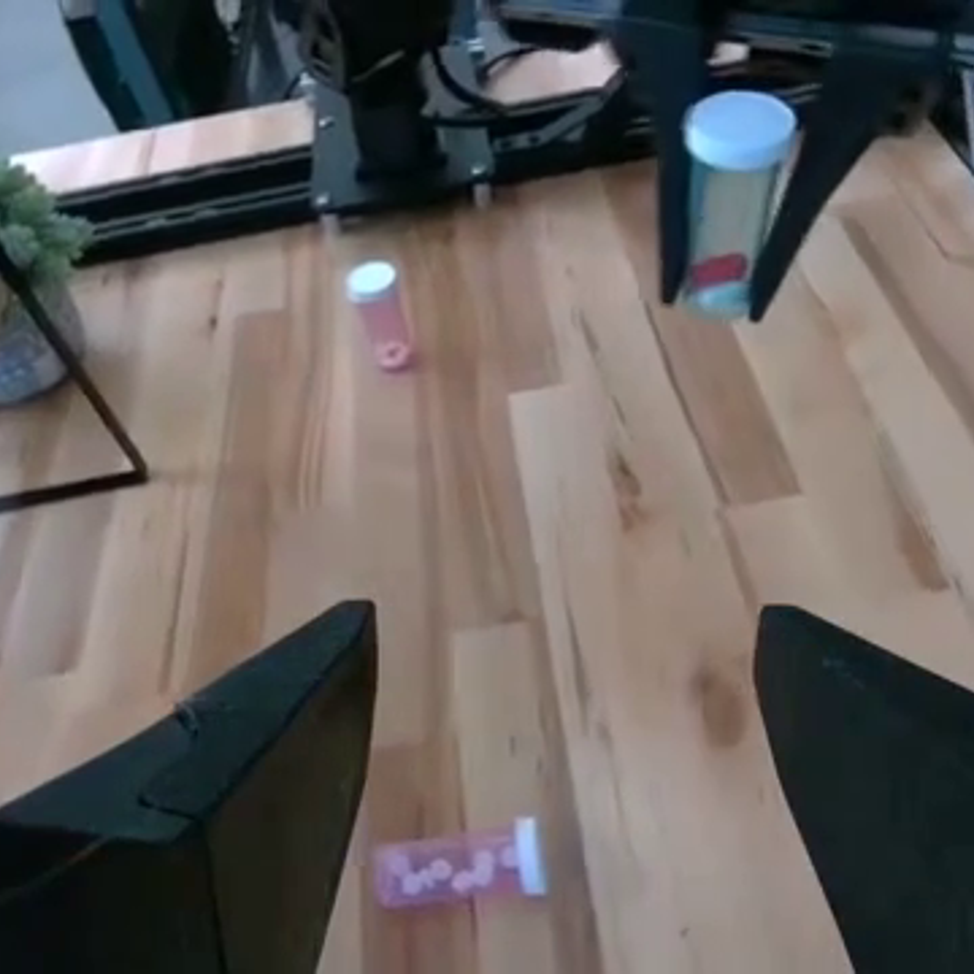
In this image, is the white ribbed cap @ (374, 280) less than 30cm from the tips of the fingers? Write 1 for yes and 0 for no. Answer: 0
